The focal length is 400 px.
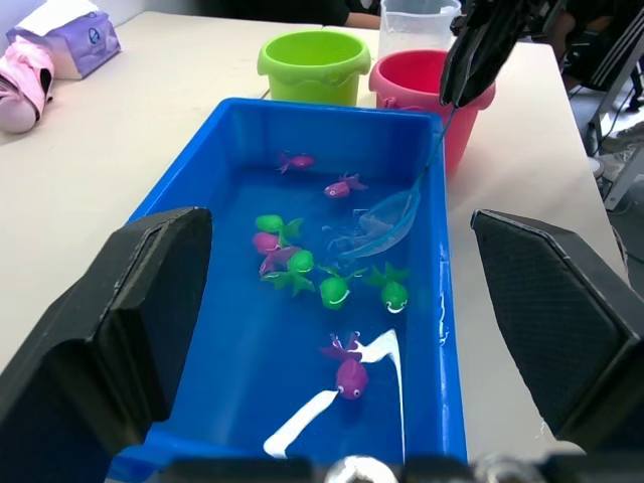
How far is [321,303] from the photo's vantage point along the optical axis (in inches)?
9.93

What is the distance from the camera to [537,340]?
0.235ft

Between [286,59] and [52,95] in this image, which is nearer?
[286,59]

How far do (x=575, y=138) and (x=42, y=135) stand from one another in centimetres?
60.0

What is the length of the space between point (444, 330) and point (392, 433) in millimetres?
62

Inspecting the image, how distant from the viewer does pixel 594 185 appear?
1.196 feet

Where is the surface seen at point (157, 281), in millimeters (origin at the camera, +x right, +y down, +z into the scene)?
(-26, 6, 63)

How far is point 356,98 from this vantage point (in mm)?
399

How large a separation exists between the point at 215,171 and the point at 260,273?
0.331 feet

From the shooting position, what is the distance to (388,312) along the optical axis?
0.245 meters

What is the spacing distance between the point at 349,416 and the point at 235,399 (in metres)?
0.062

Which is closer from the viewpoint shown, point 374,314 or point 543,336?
point 543,336

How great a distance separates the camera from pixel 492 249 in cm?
9.0

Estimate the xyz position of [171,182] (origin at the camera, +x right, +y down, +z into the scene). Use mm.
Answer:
(-96, -38, 255)

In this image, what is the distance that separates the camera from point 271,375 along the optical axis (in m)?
0.220

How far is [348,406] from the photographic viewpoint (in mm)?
207

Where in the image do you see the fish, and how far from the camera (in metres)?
(334, 290), 0.249 metres

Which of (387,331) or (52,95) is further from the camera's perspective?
(52,95)
